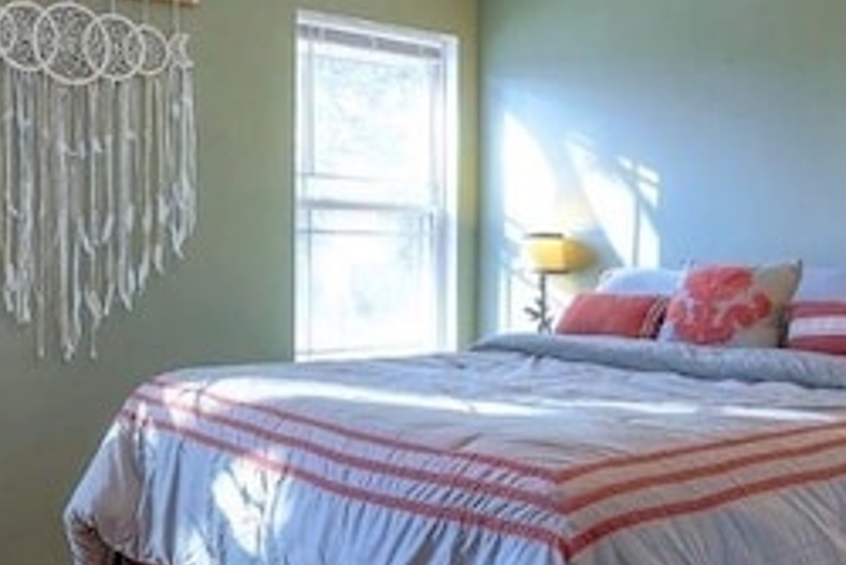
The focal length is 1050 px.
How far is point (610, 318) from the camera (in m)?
3.304
